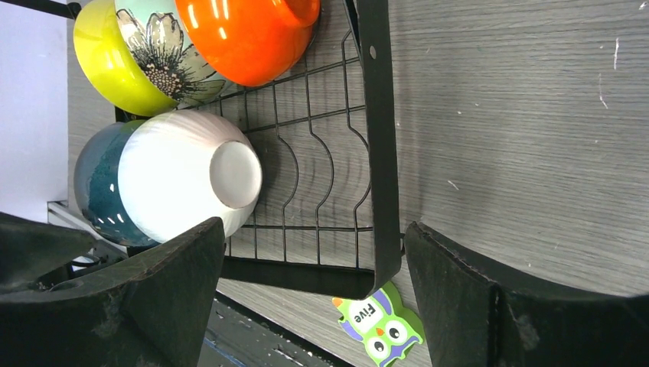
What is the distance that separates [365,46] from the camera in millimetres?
196

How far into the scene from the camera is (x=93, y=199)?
25.7cm

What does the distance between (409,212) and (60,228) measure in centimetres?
25.2

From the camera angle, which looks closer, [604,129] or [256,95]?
[604,129]

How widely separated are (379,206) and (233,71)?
0.138m

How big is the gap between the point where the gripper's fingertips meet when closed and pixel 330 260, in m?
0.150

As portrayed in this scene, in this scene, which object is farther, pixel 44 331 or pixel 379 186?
pixel 379 186

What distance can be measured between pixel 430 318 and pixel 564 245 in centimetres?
14.2

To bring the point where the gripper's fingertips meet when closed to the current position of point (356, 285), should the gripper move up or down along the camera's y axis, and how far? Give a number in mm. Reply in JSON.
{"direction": "down", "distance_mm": 52}

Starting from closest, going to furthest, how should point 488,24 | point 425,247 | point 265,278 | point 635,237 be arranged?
point 425,247 < point 635,237 < point 488,24 < point 265,278

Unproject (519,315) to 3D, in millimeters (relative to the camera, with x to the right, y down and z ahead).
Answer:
(40, 25, 65)

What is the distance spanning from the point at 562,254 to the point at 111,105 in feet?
1.860

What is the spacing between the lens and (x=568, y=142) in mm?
197

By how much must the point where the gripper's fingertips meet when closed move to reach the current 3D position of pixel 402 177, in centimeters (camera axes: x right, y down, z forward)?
(6.6, -2.6, 10.6)

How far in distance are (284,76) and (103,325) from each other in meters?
0.270

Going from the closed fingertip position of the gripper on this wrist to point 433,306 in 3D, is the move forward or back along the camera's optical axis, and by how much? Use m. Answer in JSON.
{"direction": "back", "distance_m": 0.036}

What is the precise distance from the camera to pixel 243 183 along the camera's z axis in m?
0.256

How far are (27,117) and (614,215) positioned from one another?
0.814 meters

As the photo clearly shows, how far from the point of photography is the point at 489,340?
0.252 feet

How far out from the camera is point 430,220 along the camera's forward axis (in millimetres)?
246

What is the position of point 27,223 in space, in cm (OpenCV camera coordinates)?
(-20.1, 2.5, 22.4)

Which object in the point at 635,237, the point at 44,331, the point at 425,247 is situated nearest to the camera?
the point at 44,331

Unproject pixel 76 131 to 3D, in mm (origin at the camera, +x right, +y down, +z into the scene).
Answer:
(-418, -97, 560)

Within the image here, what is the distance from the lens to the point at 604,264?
192 mm

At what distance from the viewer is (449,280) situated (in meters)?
0.099

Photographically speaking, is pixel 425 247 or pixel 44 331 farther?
pixel 425 247

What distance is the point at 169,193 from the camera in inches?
9.16
